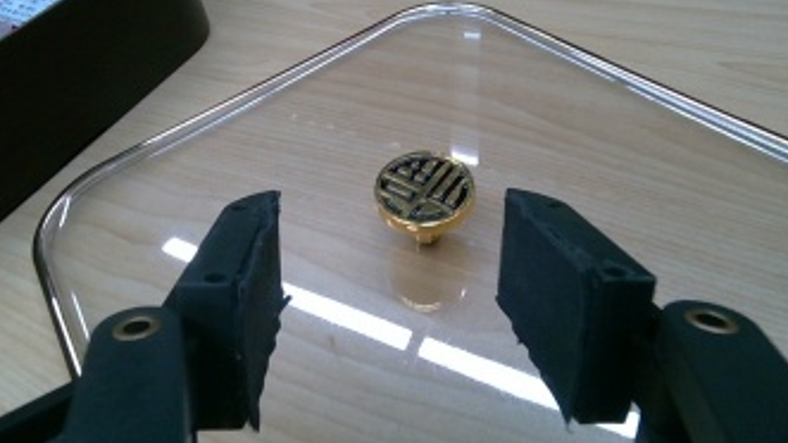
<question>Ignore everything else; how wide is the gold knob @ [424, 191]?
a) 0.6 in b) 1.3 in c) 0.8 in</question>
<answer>b) 1.3 in</answer>
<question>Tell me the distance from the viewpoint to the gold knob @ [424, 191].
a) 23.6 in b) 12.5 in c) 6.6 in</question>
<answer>c) 6.6 in</answer>
